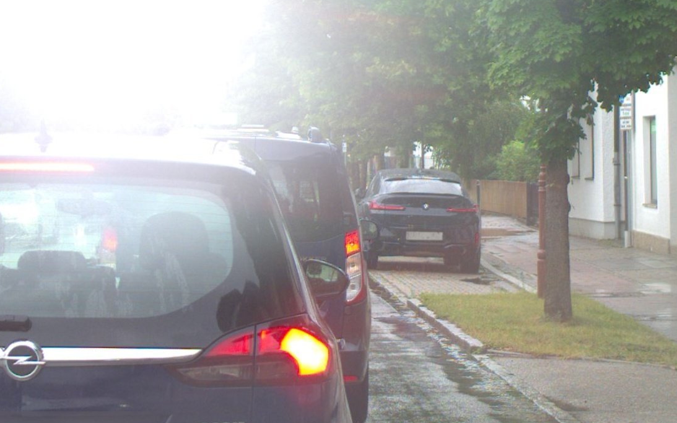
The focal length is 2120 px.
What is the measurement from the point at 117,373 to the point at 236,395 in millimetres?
327

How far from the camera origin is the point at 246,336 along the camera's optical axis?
554 cm

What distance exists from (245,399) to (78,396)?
437 mm

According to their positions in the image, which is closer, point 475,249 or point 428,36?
point 475,249

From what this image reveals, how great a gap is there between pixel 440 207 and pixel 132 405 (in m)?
27.9

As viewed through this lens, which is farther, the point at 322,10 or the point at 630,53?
the point at 322,10

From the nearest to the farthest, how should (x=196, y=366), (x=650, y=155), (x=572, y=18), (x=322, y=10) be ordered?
(x=196, y=366) < (x=572, y=18) < (x=650, y=155) < (x=322, y=10)

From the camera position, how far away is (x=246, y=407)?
5521 mm

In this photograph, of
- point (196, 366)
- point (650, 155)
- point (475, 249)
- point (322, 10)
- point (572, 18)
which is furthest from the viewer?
point (322, 10)

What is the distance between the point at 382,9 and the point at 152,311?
46.0 metres

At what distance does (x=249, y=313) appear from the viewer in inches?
220

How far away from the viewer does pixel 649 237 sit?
40.3 metres

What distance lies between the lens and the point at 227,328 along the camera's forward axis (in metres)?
5.46

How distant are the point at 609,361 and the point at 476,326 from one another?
2900 millimetres

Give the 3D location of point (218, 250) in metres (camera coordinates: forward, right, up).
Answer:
(5.59, -0.32, -0.10)

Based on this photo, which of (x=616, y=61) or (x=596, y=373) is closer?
(x=596, y=373)

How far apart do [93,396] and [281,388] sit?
20.2 inches

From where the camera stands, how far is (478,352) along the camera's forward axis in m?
18.6

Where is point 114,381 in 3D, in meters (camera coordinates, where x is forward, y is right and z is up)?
(5.45, -0.58, -0.44)

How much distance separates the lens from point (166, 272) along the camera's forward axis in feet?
18.0

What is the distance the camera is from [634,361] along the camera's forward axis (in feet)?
57.4

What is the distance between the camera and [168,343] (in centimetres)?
552

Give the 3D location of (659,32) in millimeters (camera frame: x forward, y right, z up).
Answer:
(19081, 2867, 1590)
